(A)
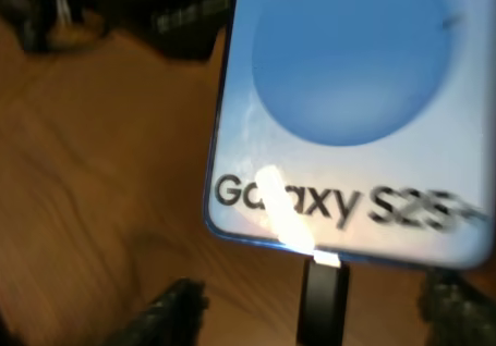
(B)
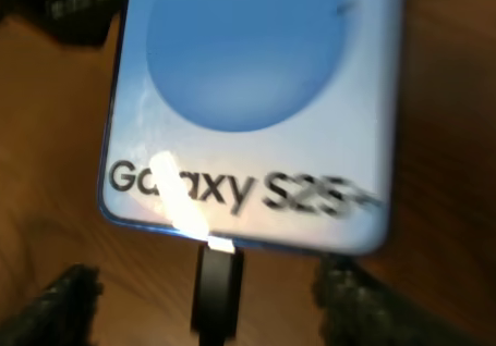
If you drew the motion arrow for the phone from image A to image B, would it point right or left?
left
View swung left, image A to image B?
no
